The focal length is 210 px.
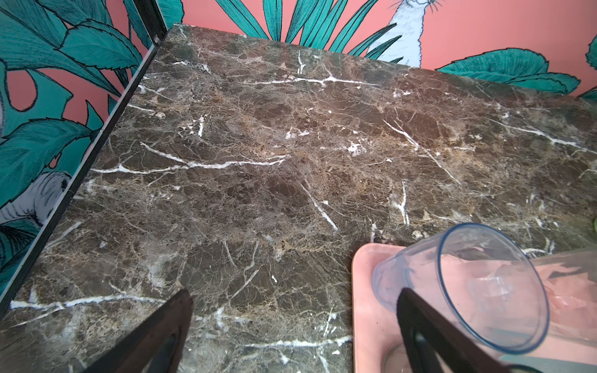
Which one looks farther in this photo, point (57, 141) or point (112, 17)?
point (112, 17)

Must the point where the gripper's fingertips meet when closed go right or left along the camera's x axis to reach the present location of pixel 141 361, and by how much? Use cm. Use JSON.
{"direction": "left", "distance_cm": 4.6}

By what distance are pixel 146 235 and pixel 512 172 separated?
0.614 meters

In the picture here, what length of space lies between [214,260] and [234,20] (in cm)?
46.0

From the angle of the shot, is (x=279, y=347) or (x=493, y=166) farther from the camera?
(x=493, y=166)

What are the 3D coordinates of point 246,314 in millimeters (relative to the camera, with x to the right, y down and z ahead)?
(-55, 151, 252)

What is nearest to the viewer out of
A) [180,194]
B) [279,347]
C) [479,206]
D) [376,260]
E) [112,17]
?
[279,347]

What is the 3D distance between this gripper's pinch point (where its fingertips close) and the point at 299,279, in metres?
0.193

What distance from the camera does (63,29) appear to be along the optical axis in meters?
0.301

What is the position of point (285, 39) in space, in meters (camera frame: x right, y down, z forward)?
(-0.015, -0.299, 0.478)

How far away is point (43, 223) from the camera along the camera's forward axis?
31.1cm

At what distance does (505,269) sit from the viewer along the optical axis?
0.576 feet

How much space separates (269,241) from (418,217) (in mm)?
233

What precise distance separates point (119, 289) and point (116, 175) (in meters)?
0.148

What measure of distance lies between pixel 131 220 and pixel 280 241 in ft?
0.661

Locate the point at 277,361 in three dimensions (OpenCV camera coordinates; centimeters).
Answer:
(-1.6, 19.1, 23.7)

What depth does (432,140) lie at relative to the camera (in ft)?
1.304

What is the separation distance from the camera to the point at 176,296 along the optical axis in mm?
87

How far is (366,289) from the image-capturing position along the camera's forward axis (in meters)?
0.273

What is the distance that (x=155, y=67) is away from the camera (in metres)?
0.401

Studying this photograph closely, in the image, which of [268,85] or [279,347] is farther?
[268,85]

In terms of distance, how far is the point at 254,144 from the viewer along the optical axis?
0.353 meters

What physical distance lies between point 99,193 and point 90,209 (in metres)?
0.022

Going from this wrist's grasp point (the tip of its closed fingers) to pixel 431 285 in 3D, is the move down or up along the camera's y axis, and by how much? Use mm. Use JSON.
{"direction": "down", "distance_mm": 24}

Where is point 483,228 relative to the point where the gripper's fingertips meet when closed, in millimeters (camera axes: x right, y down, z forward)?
(159, -13, 79)

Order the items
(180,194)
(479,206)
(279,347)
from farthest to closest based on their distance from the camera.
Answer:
1. (479,206)
2. (180,194)
3. (279,347)

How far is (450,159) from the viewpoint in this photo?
38.3cm
